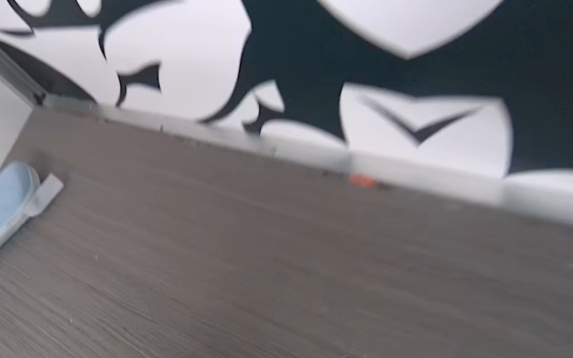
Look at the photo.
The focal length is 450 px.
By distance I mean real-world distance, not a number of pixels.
**Question:** Next, the distance between point (46, 284) and point (463, 302). Roughly is fine.
**Answer:** 42 cm

**Question:** How far apart, point to point, are point (131, 18) and point (191, 19)? Roughly is fine.
**Answer:** 7 cm

**Question:** Could you estimate how much farther point (46, 284) is from the camera than point (191, 19)? Roughly is fine.
**Answer:** 9 cm

